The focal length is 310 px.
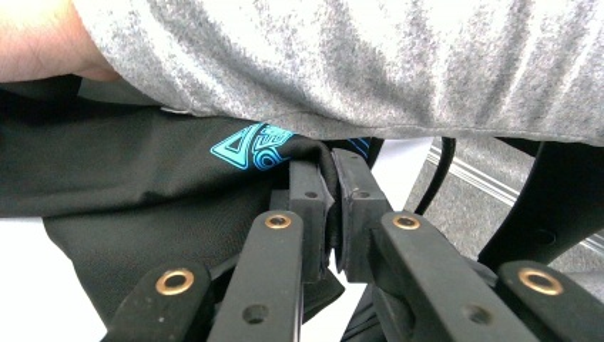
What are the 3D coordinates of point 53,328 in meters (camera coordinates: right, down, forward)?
(-0.114, 0.072, 0.140)

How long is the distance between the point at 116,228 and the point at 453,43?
16.7cm

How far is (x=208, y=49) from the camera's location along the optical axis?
0.125 m

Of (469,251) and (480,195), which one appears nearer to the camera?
(469,251)

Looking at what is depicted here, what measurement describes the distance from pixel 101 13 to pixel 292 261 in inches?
4.90

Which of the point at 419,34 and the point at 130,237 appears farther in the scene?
the point at 130,237

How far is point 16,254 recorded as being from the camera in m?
0.151

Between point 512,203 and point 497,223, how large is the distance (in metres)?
0.124

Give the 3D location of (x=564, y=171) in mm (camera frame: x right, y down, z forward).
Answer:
(256, 0, 299)

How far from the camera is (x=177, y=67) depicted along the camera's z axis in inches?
5.08

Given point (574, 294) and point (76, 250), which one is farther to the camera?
point (76, 250)

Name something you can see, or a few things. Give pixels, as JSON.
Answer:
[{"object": "cloth", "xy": [107, 163]}]

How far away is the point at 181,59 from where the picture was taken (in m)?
0.128

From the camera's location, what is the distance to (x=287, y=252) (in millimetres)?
63

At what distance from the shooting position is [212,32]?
11.8 centimetres

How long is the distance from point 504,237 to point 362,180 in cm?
37.3

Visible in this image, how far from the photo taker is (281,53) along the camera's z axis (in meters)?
0.120

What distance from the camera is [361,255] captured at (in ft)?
0.286
